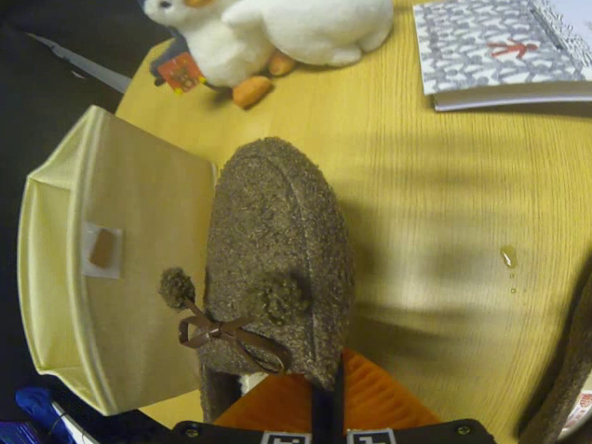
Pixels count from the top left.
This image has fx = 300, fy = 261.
straight-line distance the wooden table @ [450, 192] to the penguin @ [208, 24]: 0.307 metres
the penguin @ [208, 24] camera range: 0.244 metres
farther from lens, the wooden table @ [450, 192] or the fuzzy brown slipper @ [277, 257]: The wooden table
the point at [553, 178] distance to camera: 0.198 metres
